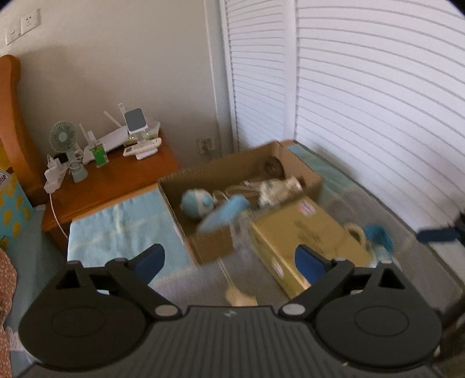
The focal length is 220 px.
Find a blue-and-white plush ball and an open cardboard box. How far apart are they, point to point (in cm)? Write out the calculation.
Blue-and-white plush ball: pixel (196, 203), depth ~ 31.6 cm
Open cardboard box: pixel (209, 250), depth ~ 27.3 cm
Offset in the image plane ~ 6.3 cm
Depth offset = 31.6 - 27.3 = 4.3 cm
Total distance = sqrt(offset in the image plane**2 + depth offset**2) = sqrt(6.3**2 + 4.3**2) = 7.6 cm
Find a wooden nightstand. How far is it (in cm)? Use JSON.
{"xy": [116, 174], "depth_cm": 60.1}
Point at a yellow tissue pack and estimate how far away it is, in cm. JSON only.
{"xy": [302, 233], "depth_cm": 24.5}
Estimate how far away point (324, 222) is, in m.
0.255
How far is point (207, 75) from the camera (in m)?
0.840
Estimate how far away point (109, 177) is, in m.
0.595
